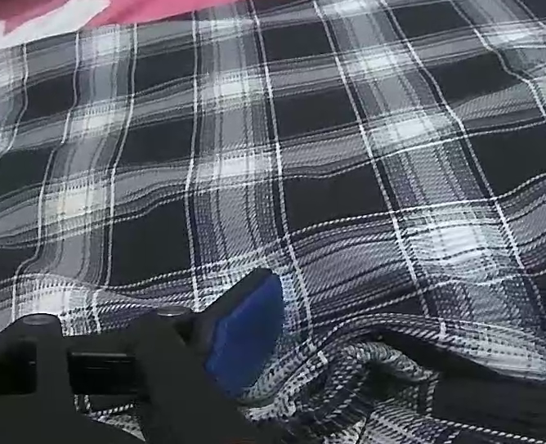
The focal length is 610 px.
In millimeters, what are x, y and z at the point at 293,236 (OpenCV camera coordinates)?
(6, 4, 173)

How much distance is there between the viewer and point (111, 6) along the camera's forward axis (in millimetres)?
353

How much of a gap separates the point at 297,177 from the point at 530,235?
0.075 m

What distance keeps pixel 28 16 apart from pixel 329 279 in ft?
1.071

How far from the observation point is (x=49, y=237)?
0.201 meters

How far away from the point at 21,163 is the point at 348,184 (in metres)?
0.140

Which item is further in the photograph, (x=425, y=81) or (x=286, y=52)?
(x=286, y=52)

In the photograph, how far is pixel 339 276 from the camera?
0.156 metres

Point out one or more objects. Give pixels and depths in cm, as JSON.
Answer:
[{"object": "black-and-white plaid garment", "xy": [419, 125], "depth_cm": 19.9}]

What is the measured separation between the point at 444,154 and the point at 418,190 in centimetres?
1.8

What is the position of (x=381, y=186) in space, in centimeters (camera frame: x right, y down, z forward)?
(3.2, -1.1, 18.0)

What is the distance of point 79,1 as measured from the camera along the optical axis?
0.374 metres

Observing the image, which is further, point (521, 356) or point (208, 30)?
point (208, 30)

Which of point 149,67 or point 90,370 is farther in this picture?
point 149,67

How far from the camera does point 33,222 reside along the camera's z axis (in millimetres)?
209

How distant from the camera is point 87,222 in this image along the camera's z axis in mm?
202

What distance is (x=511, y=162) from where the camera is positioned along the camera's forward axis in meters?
0.174

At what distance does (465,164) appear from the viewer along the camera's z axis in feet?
0.585
